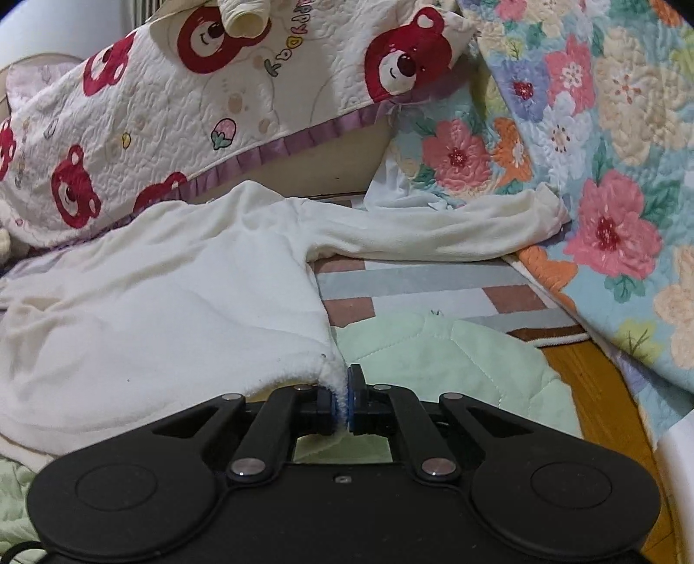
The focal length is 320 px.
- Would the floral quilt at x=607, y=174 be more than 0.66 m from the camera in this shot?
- Nope
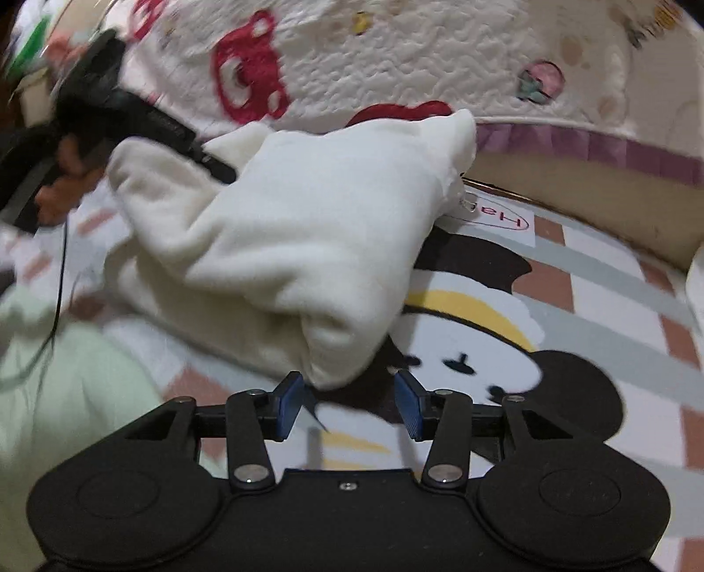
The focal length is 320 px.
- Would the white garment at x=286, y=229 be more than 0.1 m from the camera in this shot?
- Yep
